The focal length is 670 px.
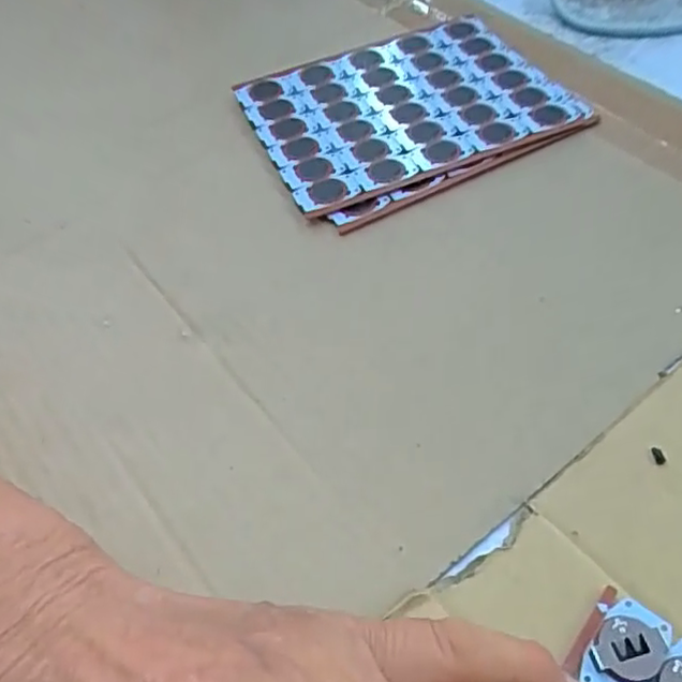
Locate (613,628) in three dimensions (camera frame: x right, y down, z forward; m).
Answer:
(0.078, 0.083, 0.193)

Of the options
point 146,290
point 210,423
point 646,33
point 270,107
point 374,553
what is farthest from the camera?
point 646,33

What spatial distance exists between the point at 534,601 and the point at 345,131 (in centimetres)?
24.0

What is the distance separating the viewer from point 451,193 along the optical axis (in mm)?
320

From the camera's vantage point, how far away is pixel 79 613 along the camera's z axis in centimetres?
16.7

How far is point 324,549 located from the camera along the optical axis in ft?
0.729

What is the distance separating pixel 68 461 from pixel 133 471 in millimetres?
25

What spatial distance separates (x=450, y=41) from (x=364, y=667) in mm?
349

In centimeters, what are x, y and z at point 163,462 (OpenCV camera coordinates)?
(-6.4, 4.4, 24.4)

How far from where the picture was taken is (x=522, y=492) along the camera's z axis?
22.6 cm

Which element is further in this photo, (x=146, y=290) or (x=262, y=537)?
(x=146, y=290)

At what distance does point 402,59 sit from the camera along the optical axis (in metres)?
0.389

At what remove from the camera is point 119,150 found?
35.8 centimetres

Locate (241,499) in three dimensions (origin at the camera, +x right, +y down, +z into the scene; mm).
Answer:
(-34, 55, 233)

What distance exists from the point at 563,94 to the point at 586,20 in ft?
0.304

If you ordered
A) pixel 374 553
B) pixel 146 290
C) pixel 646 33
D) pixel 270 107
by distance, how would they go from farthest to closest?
1. pixel 646 33
2. pixel 270 107
3. pixel 146 290
4. pixel 374 553

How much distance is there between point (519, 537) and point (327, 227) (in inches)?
6.31

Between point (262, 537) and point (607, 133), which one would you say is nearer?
point (262, 537)

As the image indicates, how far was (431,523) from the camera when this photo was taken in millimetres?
221

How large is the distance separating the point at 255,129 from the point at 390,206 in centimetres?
9.6

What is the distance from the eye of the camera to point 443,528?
22.1 cm

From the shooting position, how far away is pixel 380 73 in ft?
1.261
